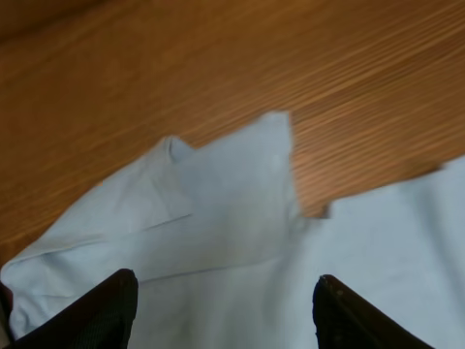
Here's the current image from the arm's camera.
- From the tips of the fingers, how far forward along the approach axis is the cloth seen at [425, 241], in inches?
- 4.5 in
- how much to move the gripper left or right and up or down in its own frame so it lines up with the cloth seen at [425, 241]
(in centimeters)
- Right 14.6 cm and down 7.3 cm
